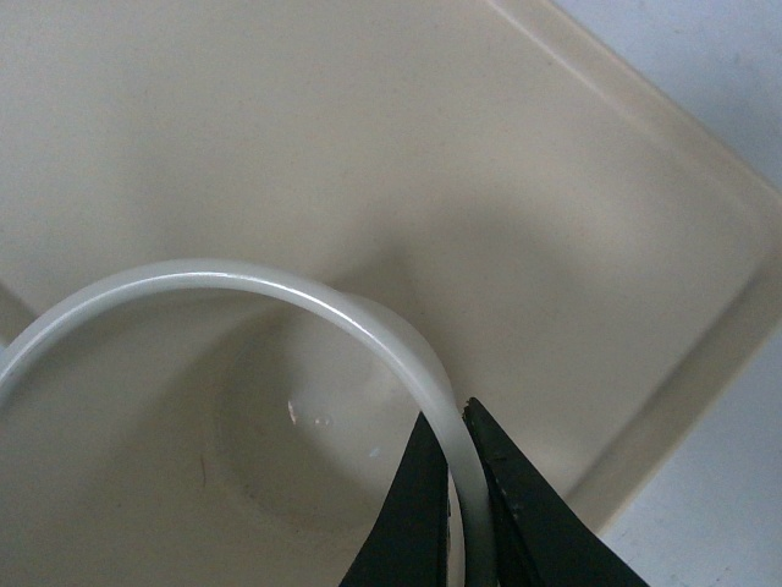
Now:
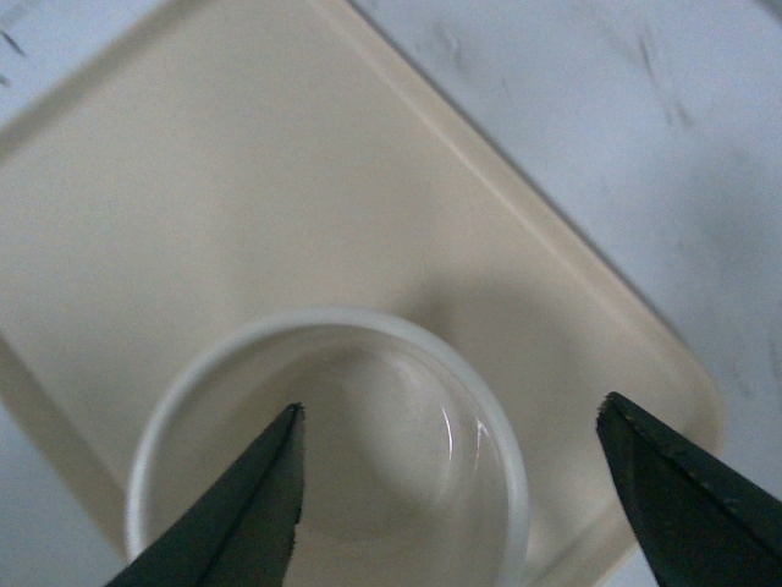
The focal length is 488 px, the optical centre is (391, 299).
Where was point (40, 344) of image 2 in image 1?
[15, 271]
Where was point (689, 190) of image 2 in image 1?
out of view
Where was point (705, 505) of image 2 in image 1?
on the gripper
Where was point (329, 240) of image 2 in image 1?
[324, 105]
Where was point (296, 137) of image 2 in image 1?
out of view
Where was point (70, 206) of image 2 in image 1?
[14, 108]
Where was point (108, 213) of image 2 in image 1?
[61, 110]
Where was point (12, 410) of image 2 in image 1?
out of view
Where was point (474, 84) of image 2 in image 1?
out of view
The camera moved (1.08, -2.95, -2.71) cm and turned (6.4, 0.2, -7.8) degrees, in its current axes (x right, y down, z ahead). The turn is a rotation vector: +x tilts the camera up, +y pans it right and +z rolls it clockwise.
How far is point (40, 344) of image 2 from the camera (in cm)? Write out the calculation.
In image 1: (15, 271)
Lens distortion: small
Without the rotation = (15, 271) rotated by (-6.4, -0.2, 7.8) degrees = (18, 275)
Shift in y = 275 - 344 = -69 px
Pixels from centre = 275 - 299 = -24 px
Depth = (focal length * move down - pixels from centre * move ahead) / shift = (488 * (-2.95) - (-24) * (-2.71)) / (-69) = (-1439.6 - 65.04) / (-69) = -1504.64 / (-69) = 21.8 cm
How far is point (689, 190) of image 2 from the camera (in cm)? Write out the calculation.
In image 1: out of view, so can't triangulate
Estimated depth ≈ 22.4 cm
